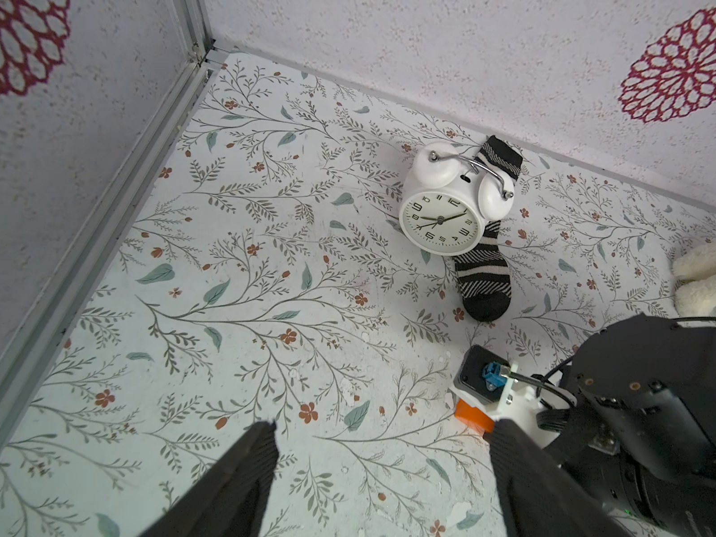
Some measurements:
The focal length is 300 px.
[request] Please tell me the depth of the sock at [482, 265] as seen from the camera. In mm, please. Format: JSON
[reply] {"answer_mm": 406}
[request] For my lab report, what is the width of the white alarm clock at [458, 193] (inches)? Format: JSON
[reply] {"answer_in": 4.0}
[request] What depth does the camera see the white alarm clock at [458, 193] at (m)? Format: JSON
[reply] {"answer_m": 0.305}
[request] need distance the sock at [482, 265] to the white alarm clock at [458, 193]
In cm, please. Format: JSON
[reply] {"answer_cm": 13.3}
